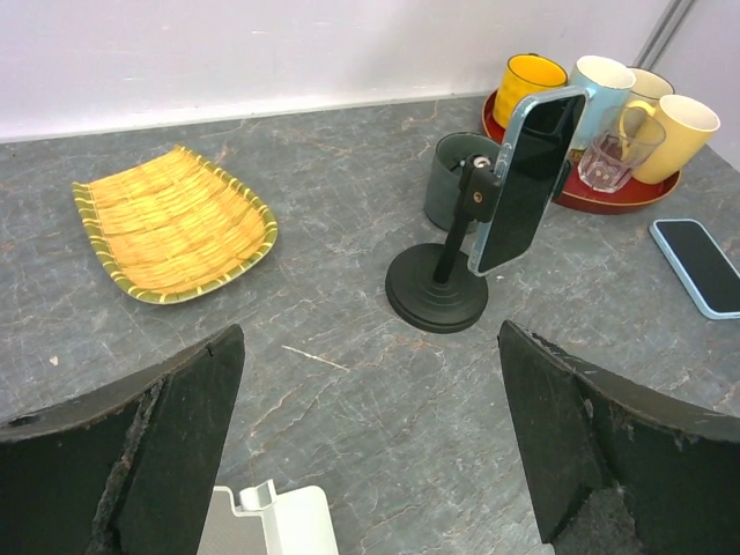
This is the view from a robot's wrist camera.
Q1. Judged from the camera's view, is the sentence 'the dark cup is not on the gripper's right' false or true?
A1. False.

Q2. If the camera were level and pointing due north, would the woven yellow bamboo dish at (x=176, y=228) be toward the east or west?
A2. West.

